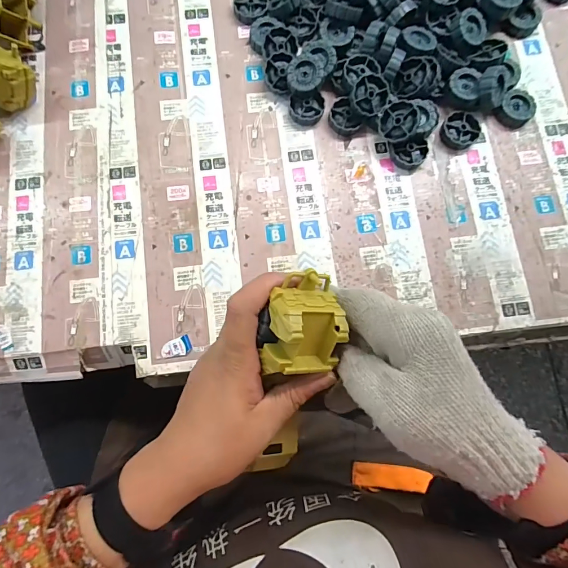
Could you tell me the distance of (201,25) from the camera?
434 millimetres

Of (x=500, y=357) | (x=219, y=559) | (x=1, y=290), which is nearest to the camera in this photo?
(x=219, y=559)

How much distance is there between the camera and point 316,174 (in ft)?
1.338

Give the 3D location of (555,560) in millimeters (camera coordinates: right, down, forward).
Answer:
(166, 170, 238)

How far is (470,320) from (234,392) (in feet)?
0.862

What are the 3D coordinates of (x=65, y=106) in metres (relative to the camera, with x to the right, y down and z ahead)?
(-0.241, -0.195, 0.399)

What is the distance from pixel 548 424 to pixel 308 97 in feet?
3.546

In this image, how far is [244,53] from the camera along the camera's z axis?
431mm

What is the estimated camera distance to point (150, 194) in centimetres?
38.5

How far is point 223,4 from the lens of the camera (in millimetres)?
442

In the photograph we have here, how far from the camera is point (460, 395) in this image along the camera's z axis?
21.9cm

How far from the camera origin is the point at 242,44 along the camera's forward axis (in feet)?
1.420

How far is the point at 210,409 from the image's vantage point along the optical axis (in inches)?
9.63

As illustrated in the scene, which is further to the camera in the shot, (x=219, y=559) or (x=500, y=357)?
(x=500, y=357)

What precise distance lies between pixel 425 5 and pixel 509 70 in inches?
4.55

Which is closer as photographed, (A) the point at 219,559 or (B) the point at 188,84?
(A) the point at 219,559

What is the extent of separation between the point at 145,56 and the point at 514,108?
40.9 centimetres

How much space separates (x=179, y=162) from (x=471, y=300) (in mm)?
334

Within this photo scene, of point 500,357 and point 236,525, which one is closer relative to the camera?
point 236,525

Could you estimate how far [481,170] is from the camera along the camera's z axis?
0.422 m

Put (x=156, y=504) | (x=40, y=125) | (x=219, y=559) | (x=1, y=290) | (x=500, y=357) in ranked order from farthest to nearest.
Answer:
(x=500, y=357)
(x=40, y=125)
(x=1, y=290)
(x=219, y=559)
(x=156, y=504)

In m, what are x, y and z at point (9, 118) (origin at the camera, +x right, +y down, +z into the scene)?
(-0.302, -0.181, 0.393)

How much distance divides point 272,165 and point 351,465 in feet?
1.074
